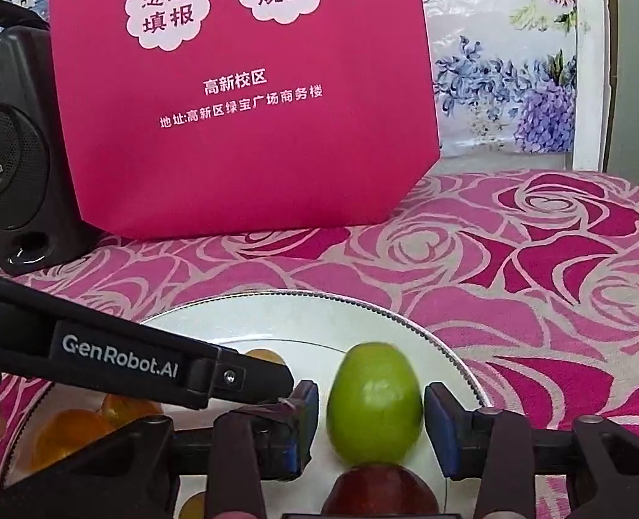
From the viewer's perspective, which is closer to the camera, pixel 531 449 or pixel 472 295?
pixel 531 449

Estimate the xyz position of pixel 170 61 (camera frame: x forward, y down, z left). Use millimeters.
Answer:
(310, -147, 114)

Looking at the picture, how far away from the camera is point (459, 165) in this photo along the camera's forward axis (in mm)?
451

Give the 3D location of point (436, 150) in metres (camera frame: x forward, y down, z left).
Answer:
(0.307, -0.077, -0.080)

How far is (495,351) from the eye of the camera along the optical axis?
208 millimetres

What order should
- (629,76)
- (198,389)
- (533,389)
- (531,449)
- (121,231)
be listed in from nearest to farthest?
(531,449) < (198,389) < (533,389) < (121,231) < (629,76)

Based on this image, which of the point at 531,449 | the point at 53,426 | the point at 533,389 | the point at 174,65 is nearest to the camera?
the point at 531,449

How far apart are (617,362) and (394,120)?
0.211m

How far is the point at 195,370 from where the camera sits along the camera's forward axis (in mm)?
117

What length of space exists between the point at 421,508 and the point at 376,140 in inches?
9.79

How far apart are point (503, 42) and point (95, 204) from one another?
0.401 meters

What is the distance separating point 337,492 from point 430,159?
24.1cm

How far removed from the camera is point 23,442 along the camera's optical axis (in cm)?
15.9

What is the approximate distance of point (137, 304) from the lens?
0.292 meters

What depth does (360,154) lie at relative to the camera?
31.7 cm

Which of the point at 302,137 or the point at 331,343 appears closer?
the point at 331,343

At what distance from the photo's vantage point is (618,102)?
123.3 cm

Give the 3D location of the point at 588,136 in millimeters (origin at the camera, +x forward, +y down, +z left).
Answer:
(430, -139, -290)

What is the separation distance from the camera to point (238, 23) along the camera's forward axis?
0.298m

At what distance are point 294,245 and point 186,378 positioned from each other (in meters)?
0.218

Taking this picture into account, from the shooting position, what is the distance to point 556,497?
12.6 cm

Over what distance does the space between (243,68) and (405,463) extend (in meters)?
0.279

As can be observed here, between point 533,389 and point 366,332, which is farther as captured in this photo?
point 366,332
